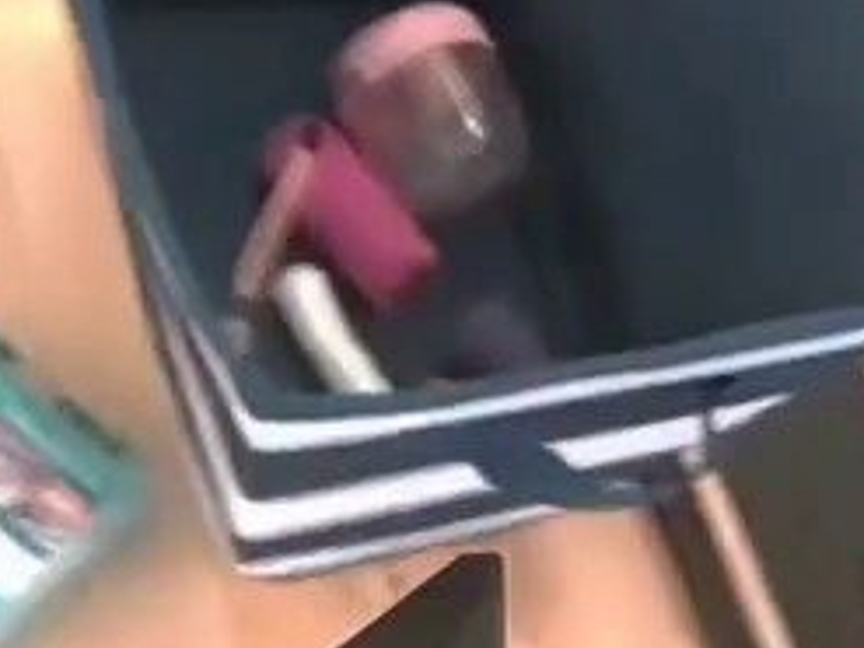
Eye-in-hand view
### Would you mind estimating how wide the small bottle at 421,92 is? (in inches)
3.3 in

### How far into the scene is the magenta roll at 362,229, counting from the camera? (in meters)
0.577 m

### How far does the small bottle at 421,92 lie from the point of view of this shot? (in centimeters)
58.3 cm

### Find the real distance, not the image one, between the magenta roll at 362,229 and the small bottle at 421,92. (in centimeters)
7.7 cm

